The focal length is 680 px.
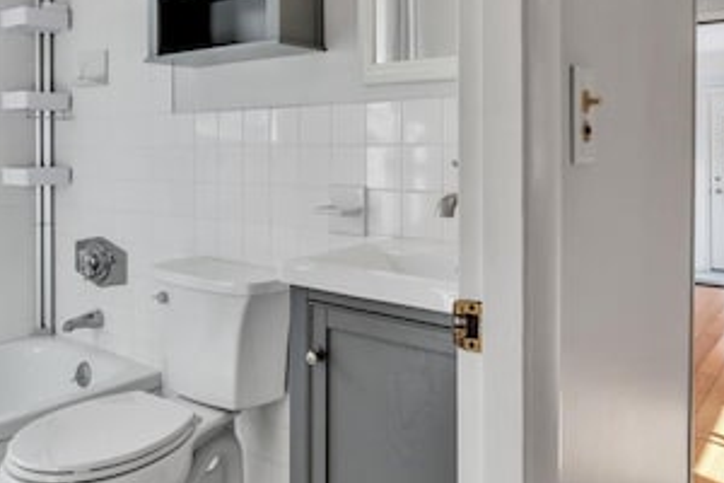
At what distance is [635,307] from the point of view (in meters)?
1.13

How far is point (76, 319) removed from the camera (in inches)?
106

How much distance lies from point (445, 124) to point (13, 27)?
6.43 feet

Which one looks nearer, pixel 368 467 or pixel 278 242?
pixel 368 467

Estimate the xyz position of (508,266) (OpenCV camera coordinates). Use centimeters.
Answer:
(16, 2, 76)

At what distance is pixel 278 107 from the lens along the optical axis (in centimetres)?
207

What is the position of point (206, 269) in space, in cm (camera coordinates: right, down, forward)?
(-48, 8, 211)

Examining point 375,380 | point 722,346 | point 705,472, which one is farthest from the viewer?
point 722,346

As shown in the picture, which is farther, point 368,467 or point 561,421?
point 368,467

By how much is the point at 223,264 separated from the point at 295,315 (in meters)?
0.70

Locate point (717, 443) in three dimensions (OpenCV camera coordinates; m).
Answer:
(1.34, 0.74, 2.71)

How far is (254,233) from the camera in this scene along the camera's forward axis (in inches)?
85.3

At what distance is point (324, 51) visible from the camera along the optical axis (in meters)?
1.94

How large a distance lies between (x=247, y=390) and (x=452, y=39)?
3.63 feet

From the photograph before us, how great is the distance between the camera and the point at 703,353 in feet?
12.6

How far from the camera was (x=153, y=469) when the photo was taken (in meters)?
1.71

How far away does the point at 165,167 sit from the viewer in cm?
241

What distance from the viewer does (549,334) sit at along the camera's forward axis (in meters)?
0.80

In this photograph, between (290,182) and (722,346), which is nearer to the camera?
(290,182)

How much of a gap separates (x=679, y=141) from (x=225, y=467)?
1.60 m

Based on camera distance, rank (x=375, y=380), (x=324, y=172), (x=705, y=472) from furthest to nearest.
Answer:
(x=705, y=472) → (x=324, y=172) → (x=375, y=380)

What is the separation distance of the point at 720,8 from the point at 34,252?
480 cm

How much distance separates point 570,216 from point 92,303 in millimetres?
2329
